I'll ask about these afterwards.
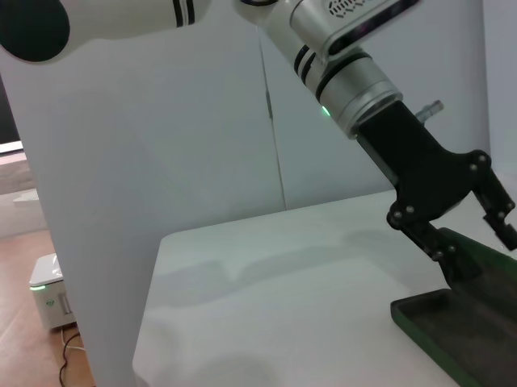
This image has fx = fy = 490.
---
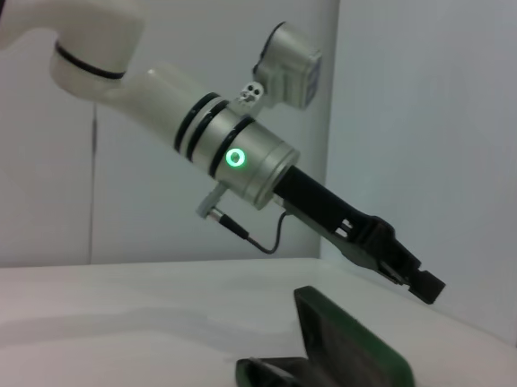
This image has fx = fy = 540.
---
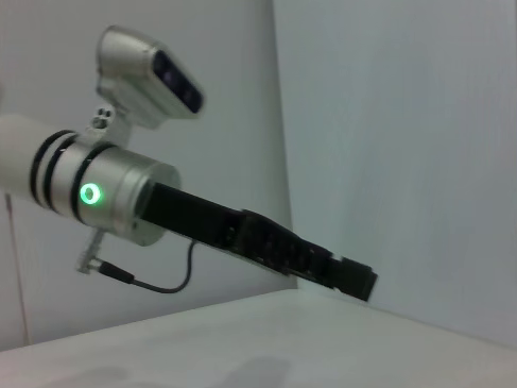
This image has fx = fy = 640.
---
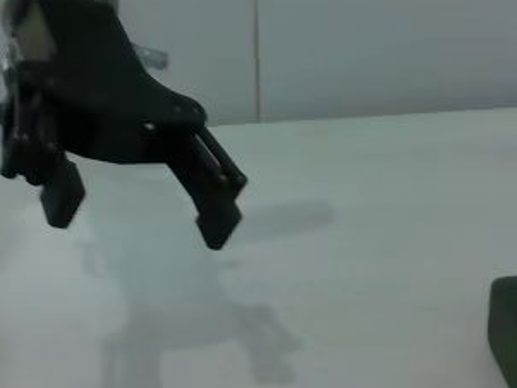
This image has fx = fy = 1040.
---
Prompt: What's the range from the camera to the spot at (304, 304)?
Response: 21.2 inches

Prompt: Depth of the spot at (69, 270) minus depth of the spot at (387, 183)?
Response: -5.2 inches

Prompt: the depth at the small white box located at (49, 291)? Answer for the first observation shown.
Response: 61.3 inches

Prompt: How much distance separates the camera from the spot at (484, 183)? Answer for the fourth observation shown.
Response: 27.7 inches

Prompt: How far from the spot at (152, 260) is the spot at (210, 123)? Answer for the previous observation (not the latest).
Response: 7.8 inches

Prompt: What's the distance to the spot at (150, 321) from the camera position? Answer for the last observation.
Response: 20.4 inches

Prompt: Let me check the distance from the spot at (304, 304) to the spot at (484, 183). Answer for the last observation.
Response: 8.6 inches

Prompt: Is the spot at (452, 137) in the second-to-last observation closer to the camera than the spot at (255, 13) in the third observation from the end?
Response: Yes

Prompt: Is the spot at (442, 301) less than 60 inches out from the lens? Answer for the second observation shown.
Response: Yes

